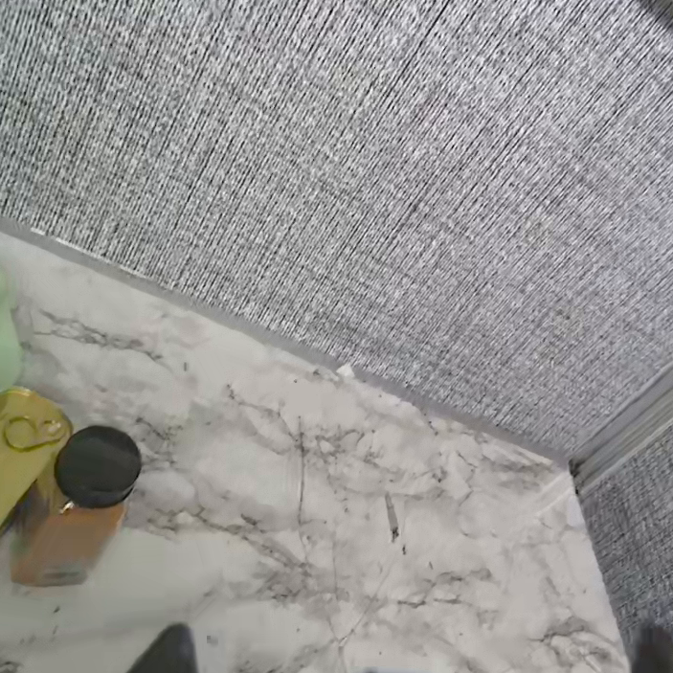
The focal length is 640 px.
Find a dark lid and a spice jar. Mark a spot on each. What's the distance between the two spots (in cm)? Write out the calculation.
Dark lid: at (101, 460), depth ~ 35.1 cm
Spice jar: at (69, 516), depth ~ 34.6 cm
Offset across the image ~ 3.1 cm
Depth offset = 35.1 - 34.6 = 0.5 cm
Straight-line distance = sqrt(offset across the image**2 + depth offset**2) = sqrt(3.1**2 + 0.5**2) = 3.1 cm
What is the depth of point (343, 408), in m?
0.651
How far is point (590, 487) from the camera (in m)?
0.861
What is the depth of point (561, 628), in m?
0.638
